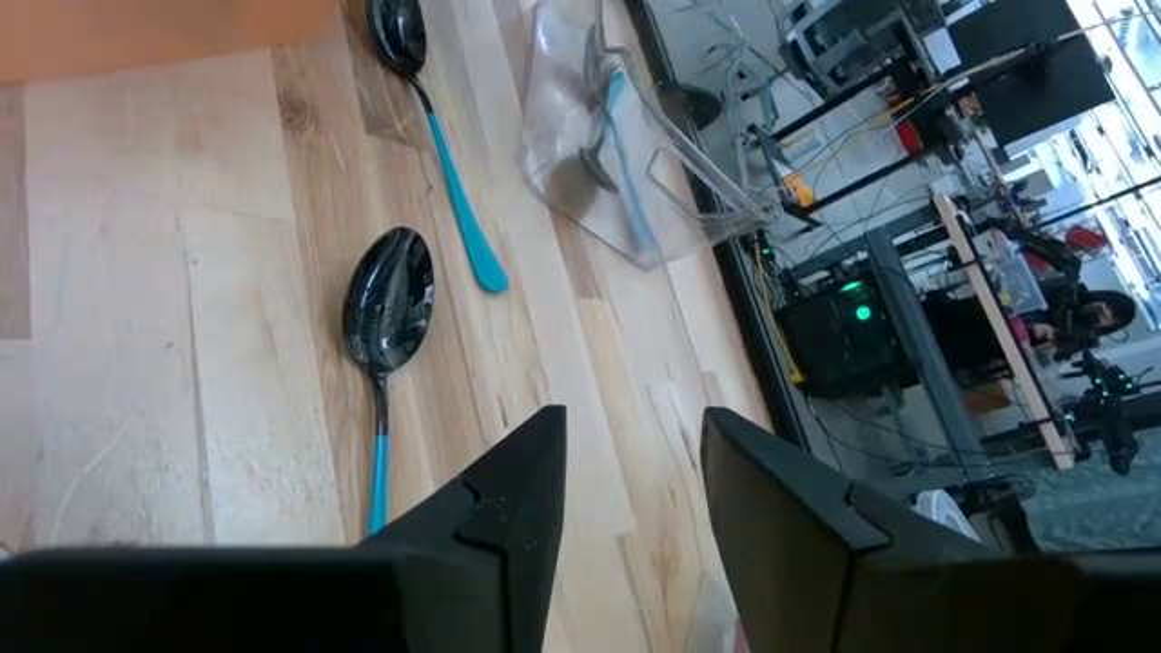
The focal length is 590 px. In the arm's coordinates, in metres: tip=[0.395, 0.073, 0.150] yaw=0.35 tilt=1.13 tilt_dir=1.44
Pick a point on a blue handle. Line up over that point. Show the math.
Blue handle: pixel (481, 256)
Going straight down, the gripper lands at: (286, 563)
Error right in the image ≈ 0.062 m
Error up in the image ≈ 0.174 m
Image right, in the arm's axes = (cos(yaw), sin(yaw)) = (cos(0.35), sin(0.35)) = (0.939, 0.343)
Image up, in the arm's axes = (-sin(yaw), cos(yaw)) = (-0.343, 0.939)
Move = error right * image right + error up * image up = 0.062 * (0.939, 0.343) + 0.174 * (-0.343, 0.939) = (-0.001, 0.185) m
New position = tip + move = (0.395, 0.073) + (-0.001, 0.185) = (0.394, 0.258) m
Length of the move = sqrt((-0.001)^2 + 0.185^2) = 0.185 m
Already lined up (within 0.02 m)? 0.185 >= 0.02, so no
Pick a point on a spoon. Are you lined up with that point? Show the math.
Spoon: pixel (392, 37)
Going straight down, the gripper lands at: (286, 563)
Error right in the image ≈ -0.024 m (measured parallel to the ground, though from here the point appears right of the landing spot)
Error up in the image ≈ 0.274 m
Image right, in the arm's axes = (cos(yaw), sin(yaw)) = (cos(0.35), sin(0.35)) = (0.939, 0.343)
Image up, in the arm's axes = (-sin(yaw), cos(yaw)) = (-0.343, 0.939)
Move = error right * image right + error up * image up = -0.024 * (0.939, 0.343) + 0.274 * (-0.343, 0.939) = (-0.117, 0.249) m
New position = tip + move = (0.395, 0.073) + (-0.117, 0.249) = (0.278, 0.322) m
Length of the move = sqrt((-0.117)^2 + 0.249^2) = 0.275 m
Lined up (within 0.02 m)? 0.275 >= 0.02, so no
